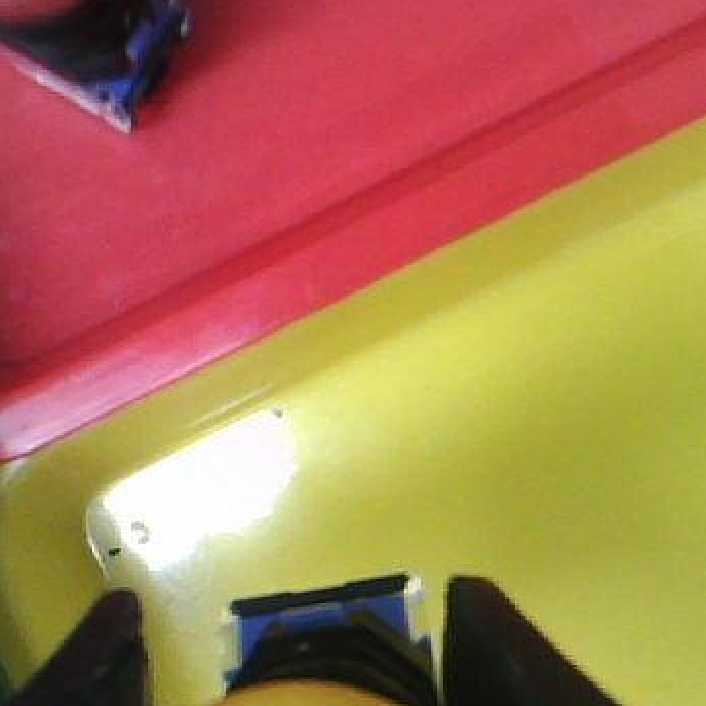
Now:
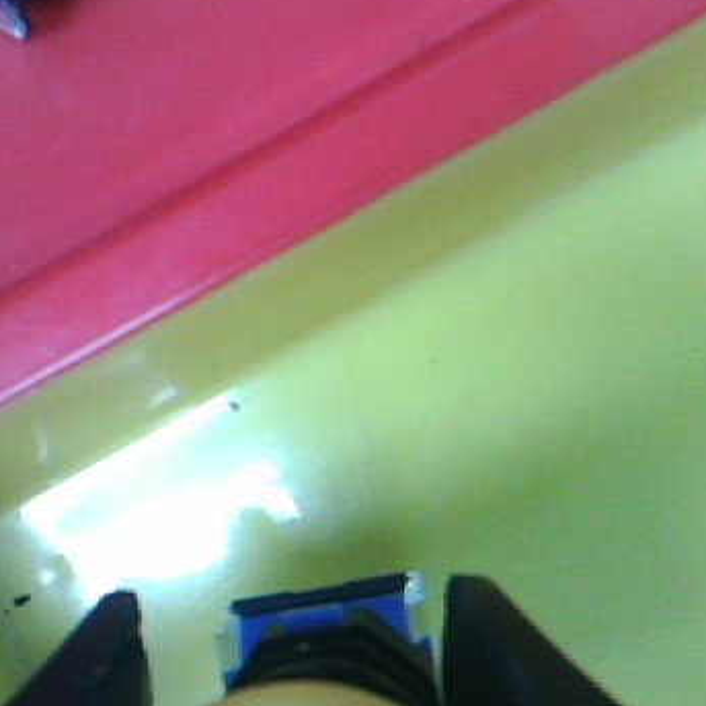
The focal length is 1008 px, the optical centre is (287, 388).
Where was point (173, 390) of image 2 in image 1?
[234, 401]
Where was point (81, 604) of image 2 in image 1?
[158, 558]
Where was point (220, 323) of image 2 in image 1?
[273, 354]
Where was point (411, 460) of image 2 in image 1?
[411, 460]
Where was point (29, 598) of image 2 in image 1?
[119, 550]
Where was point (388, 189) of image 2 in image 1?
[400, 264]
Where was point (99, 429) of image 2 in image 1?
[178, 428]
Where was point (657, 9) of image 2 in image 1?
[600, 141]
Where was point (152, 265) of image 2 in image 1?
[227, 313]
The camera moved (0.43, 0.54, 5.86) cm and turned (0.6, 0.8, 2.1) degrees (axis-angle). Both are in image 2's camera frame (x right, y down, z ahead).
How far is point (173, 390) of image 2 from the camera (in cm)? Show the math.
Match in image 1: (234, 401)
Lens distortion: small
Corrected for the turn = (234, 401) rotated by (-0.6, -0.8, -2.1) degrees = (221, 414)
Shift in x = 221 - 173 = 48 px
Pixels from centre = 221 - 287 = -66 px
Depth = (focal length × move right - pixels from centre × move ahead) / shift = (1008 × 0.43 - (-66) × 5.86) / 48 = (433.44 - (-386.76)) / 48 = 820.2 / 48 = 17.1 cm
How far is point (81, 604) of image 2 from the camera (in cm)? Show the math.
Match in image 1: (158, 558)
Lens distortion: small
Corrected for the turn = (158, 558) rotated by (-0.6, -0.8, -2.1) degrees = (150, 574)
Shift in x = 150 - 81 = 69 px
Pixels from centre = 150 - 287 = -137 px
Depth = (focal length × move right - pixels from centre × move ahead) / shift = (1008 × 0.43 - (-137) × 5.86) / 69 = (433.44 - (-802.82)) / 69 = 1236.26 / 69 = 17.9 cm
